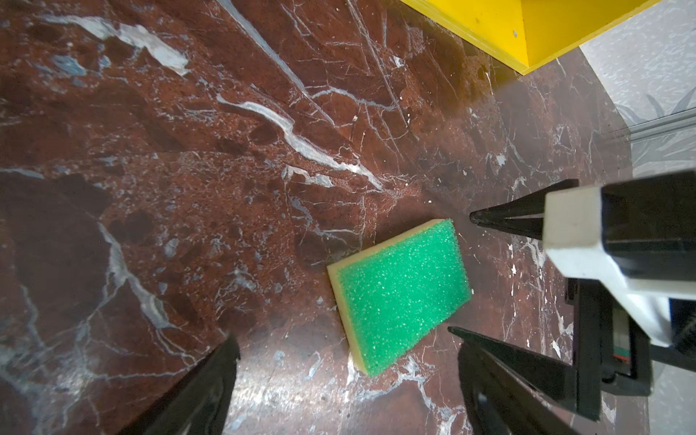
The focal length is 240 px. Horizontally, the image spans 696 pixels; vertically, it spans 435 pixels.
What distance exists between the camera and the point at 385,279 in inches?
6.65

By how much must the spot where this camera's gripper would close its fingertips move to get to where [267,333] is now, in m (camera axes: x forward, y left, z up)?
(0.050, 0.046, -0.014)

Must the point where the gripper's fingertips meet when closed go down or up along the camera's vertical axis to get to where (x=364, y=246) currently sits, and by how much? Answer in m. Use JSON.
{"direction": "up", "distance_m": 0.030}

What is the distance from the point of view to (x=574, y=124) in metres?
0.438

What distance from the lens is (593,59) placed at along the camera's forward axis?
1.778ft

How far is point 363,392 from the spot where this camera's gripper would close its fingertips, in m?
0.102

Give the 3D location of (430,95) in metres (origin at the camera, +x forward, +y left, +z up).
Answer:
(0.244, -0.085, 0.113)

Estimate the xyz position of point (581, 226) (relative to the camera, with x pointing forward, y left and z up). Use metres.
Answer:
(0.101, -0.098, -0.004)

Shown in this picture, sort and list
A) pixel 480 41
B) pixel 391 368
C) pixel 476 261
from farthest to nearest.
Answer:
1. pixel 480 41
2. pixel 476 261
3. pixel 391 368

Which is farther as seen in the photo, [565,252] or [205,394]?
[565,252]

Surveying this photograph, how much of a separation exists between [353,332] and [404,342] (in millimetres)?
41

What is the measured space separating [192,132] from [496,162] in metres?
0.310

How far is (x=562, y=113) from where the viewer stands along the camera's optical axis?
1.365ft

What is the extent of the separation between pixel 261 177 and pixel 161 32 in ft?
0.290

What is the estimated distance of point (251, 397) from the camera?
5.37 inches

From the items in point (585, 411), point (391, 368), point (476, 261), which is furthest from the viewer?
point (476, 261)

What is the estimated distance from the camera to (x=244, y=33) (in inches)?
6.17

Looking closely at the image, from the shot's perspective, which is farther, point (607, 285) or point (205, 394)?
point (607, 285)

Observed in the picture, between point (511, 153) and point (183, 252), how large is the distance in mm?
363

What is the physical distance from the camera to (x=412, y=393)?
194 millimetres

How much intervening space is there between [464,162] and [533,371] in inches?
7.12

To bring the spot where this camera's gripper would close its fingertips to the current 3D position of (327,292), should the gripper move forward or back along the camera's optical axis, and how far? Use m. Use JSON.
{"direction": "forward", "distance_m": 0.072}

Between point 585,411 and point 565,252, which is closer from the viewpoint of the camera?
point 565,252

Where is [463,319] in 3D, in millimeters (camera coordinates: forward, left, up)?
(234, -113, -92)

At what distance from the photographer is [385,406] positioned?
7.07 inches

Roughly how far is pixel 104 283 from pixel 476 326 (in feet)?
0.932

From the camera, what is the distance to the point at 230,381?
0.297ft
